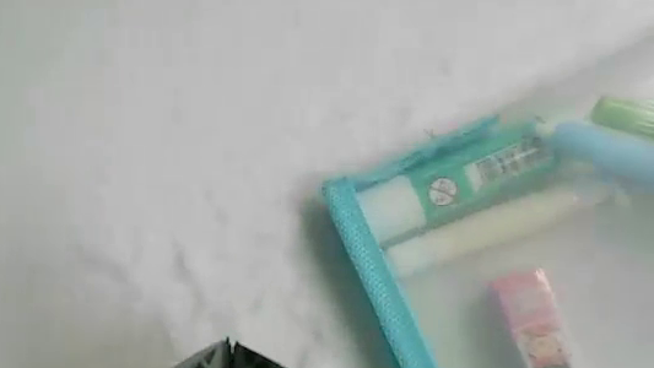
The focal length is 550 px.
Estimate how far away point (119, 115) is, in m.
0.239
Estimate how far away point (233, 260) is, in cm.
20.7
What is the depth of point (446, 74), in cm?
20.3
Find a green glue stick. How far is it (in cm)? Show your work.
Location: (459, 183)
Opposite edges: (446, 153), (470, 212)
Span in the image = √((470 − 446)² + (212 − 153)²) = 64 px
Actual span ≈ 2.2 cm
Depth = focal length × actual span / span in the image = 550 × 2.2 / 64 = 18.9 cm
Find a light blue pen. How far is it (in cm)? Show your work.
Location: (625, 155)
Opposite edges: (593, 162), (602, 128)
Span in the image = √((602 − 593)² + (162 − 128)²) = 35 px
Actual span ≈ 1.2 cm
Depth = focal length × actual span / span in the image = 550 × 1.2 / 35 = 18.9 cm
